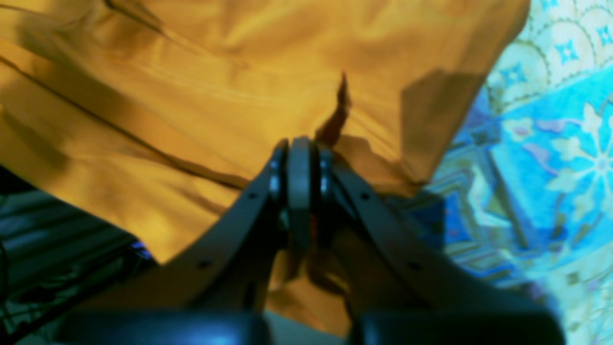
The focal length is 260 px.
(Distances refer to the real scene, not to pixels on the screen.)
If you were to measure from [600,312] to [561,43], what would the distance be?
150 mm

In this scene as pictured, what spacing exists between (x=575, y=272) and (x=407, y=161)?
0.118 m

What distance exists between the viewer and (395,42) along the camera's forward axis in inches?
4.99

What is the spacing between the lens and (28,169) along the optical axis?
176mm

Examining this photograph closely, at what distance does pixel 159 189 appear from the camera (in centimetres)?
15.7

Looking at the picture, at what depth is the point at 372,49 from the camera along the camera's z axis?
0.130 meters

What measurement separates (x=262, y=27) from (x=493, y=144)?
0.140m

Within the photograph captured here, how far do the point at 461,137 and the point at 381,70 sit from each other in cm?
5.9

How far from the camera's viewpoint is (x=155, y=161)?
162 mm

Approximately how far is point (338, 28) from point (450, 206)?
116 mm

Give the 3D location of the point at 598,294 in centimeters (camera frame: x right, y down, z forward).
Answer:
(16.4, 6.8, 14.3)

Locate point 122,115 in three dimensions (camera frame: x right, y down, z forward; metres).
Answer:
(-0.114, -0.036, 0.162)

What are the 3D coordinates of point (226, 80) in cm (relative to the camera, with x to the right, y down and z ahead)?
(-4.5, -5.2, 14.8)

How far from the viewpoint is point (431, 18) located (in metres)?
0.124

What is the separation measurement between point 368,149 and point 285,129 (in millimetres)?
45

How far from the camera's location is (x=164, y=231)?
0.159 m

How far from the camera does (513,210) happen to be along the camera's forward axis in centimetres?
14.6

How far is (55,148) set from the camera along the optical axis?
169 mm
